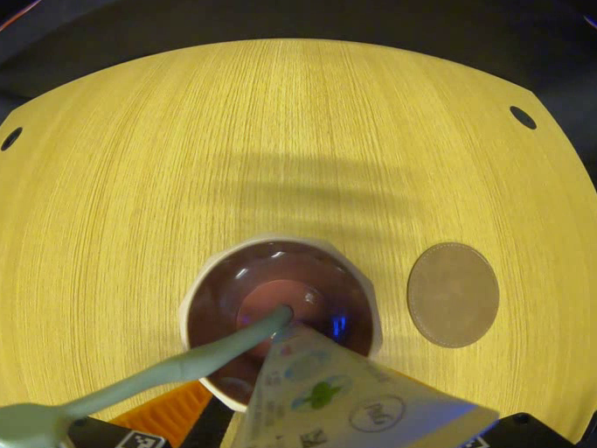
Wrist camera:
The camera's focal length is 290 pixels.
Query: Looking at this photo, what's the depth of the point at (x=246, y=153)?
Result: 30.6 centimeters
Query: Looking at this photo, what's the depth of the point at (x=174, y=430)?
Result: 7.0 centimeters
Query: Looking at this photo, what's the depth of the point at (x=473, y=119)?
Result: 36.6 centimeters
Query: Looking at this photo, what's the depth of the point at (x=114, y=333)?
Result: 21.9 centimeters
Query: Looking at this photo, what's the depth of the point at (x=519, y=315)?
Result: 24.8 centimeters
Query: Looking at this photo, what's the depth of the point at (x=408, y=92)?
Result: 37.1 centimeters
